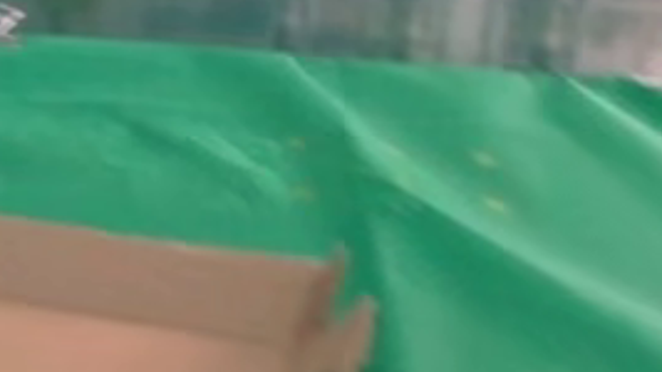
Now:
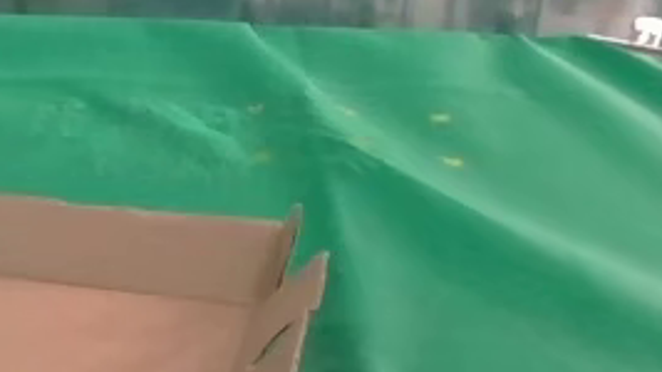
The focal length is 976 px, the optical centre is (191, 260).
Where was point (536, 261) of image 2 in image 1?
[581, 313]
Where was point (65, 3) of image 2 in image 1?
[101, 20]
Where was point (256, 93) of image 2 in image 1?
[298, 126]
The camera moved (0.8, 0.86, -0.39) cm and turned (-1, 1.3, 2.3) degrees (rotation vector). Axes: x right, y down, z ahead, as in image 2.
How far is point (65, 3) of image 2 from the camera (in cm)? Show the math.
In image 1: (101, 20)
Lens distortion: small
Without the rotation = (101, 20) rotated by (1, -1.3, -2.3) degrees = (68, 6)
Parallax in x = 68 − 65 = 3 px, too small to triangulate
Depth ≈ 303.9 cm
